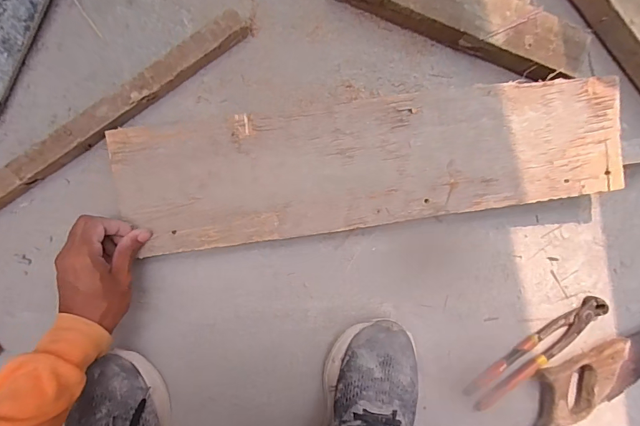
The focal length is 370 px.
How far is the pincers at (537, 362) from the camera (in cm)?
49.8
